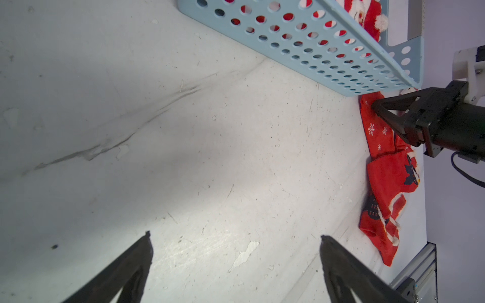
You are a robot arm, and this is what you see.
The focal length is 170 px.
The forward distance from the fingertips along the gripper's axis to the blue basket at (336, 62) is 13.5 cm.
